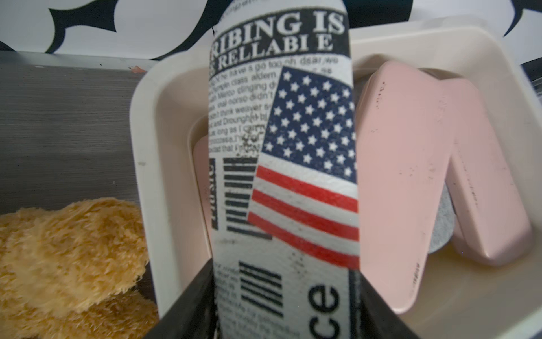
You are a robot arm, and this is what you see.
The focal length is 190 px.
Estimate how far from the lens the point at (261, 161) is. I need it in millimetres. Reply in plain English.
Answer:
The point at (261, 161) is at a depth of 60 mm.
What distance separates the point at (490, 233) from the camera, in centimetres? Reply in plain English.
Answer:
Along the camera's viewing axis, the point at (490, 233) is 16.5 cm out.
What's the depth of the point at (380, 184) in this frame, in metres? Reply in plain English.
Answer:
The point at (380, 184) sits 0.126 m from the camera.
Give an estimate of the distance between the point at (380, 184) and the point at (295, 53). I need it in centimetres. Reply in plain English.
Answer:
Measured in 3D, the distance from the point at (380, 184) to the point at (295, 53) is 10.1 cm.
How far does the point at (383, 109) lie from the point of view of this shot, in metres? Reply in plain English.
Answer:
The point at (383, 109) is at a depth of 0.140 m.
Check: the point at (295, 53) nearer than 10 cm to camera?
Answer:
Yes.
